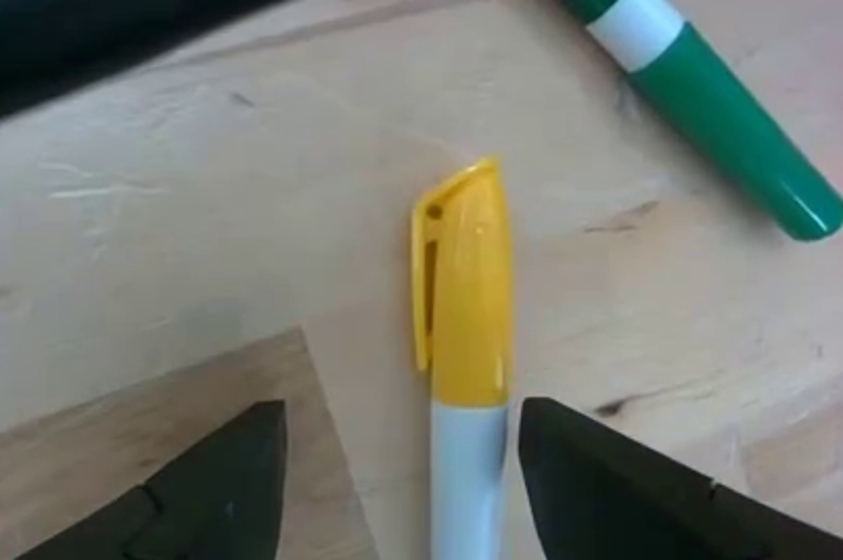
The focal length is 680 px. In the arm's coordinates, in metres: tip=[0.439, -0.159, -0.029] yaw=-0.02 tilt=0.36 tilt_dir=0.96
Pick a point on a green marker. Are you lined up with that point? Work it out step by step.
Green marker: at (710, 88)
Going straight down, the gripper lands at: (407, 434)
Error right in the image ≈ 0.031 m
Error up in the image ≈ 0.050 m
Image right, in the arm's axes = (cos(yaw), sin(yaw)) = (cos(-0.02), sin(-0.02)) = (1.000, -0.020)
Image up, in the arm's axes = (-sin(yaw), cos(yaw)) = (0.020, 1.000)
Move = error right · image right + error up · image up = 0.031 · (1.000, -0.020) + 0.050 · (0.020, 1.000) = (0.032, 0.049) m
New position = tip + move = (0.439, -0.159) + (0.032, 0.049) = (0.471, -0.110) m
Distance to move = √(0.032² + 0.049²) = 0.059 m
Lined up (within 0.02 m)? 0.059 ≥ 0.02, so no
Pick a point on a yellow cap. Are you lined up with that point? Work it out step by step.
Yellow cap: at (463, 352)
Going straight down, the gripper lands at: (407, 434)
Error right in the image ≈ -0.001 m
Error up in the image ≈ 0.016 m
Image right, in the arm's axes = (cos(yaw), sin(yaw)) = (cos(-0.02), sin(-0.02)) = (1.000, -0.020)
Image up, in the arm's axes = (-sin(yaw), cos(yaw)) = (0.020, 1.000)
Move = error right · image right + error up · image up = -0.001 · (1.000, -0.020) + 0.016 · (0.020, 1.000) = (-0.001, 0.016) m
New position = tip + move = (0.439, -0.159) + (-0.001, 0.016) = (0.438, -0.143) m
Distance to move = √((-0.001)² + 0.016²) = 0.016 m
Lined up (within 0.02 m)? 0.016 < 0.02, so yes
